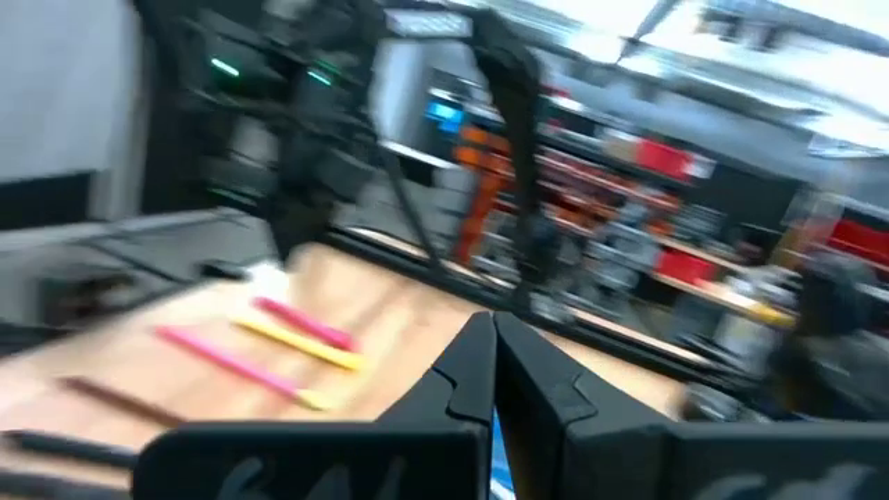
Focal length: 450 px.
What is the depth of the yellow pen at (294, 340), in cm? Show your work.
True span ≈ 14.1 cm
Endpoints: (234, 319), (363, 365)
Span in pixels = √((363 - 234)² + (365 - 319)²) = 137 px
Depth = focal length · true span / span in pixels = 450 · 14.1 / 137 = 46.3 cm
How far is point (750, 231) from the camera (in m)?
3.60
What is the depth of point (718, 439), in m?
0.03
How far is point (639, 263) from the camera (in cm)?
207.5
